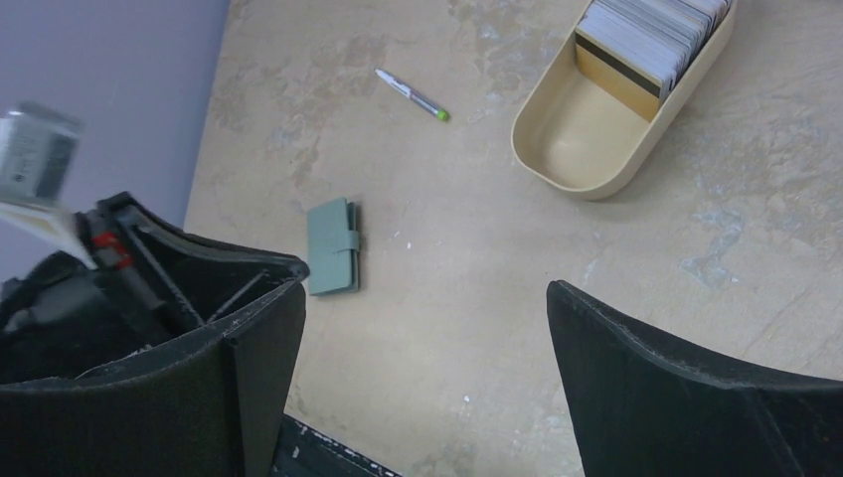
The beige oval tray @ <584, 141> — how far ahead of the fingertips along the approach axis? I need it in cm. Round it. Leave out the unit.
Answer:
22
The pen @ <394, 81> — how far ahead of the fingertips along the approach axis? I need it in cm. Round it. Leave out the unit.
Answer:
37
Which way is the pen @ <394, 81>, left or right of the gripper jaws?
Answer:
left
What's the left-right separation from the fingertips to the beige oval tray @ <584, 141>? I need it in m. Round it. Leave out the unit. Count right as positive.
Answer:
+0.13
